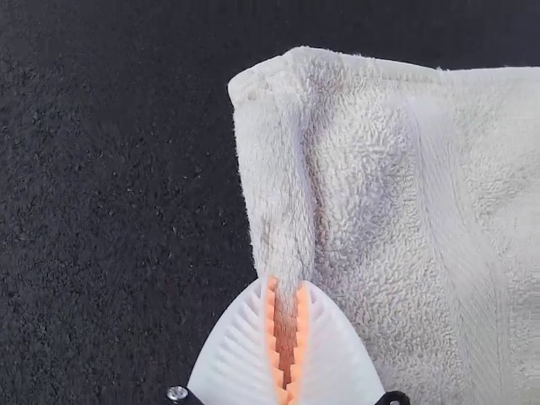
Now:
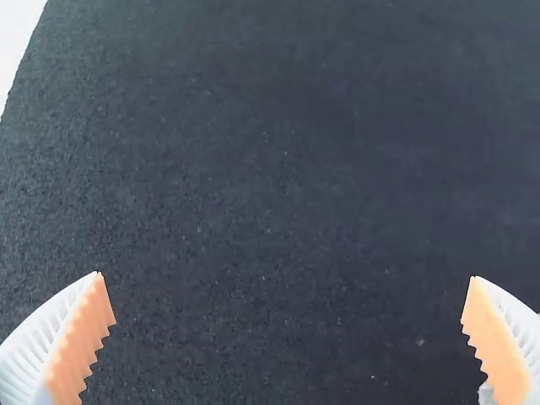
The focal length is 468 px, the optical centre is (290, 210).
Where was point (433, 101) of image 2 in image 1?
[448, 55]
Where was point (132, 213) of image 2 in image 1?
out of view
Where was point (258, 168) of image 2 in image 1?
[126, 271]
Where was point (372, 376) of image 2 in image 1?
out of view
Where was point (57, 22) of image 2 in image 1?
out of view
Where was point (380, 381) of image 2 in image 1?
out of view
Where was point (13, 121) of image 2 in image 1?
out of view
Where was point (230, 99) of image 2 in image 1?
[69, 118]
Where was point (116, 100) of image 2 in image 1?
out of view
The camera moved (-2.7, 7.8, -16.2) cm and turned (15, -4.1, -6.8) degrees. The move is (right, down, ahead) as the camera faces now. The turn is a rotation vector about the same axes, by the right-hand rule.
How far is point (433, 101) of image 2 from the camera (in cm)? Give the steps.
Same point in image 1: (448, 55)
Lens distortion: too large to triangulate
Depth by eye ≈ 35.1 cm
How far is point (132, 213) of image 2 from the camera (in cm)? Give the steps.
Same point in image 1: out of view, so can't triangulate
Depth by eye ≈ 27.4 cm
